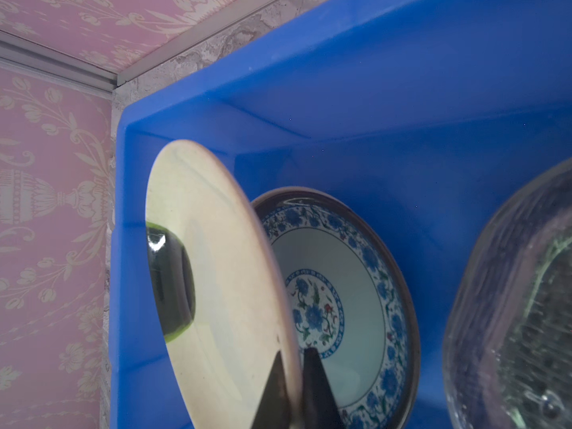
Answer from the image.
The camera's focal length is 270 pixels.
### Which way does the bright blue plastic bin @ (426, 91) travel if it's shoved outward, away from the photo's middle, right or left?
Right

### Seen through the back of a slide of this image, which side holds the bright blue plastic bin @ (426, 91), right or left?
Left

